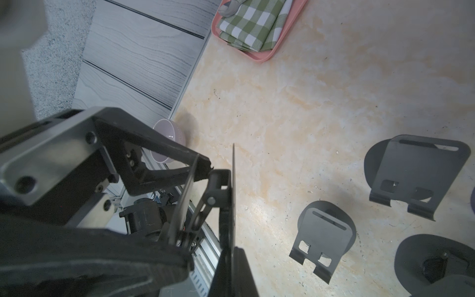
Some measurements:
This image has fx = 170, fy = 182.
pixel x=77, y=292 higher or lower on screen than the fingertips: lower
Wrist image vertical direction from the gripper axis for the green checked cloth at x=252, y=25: up
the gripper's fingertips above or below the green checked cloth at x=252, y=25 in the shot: below
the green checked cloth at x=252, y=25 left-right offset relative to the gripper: 3.6 centimetres right
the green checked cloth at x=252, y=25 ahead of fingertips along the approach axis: 38.7 centimetres
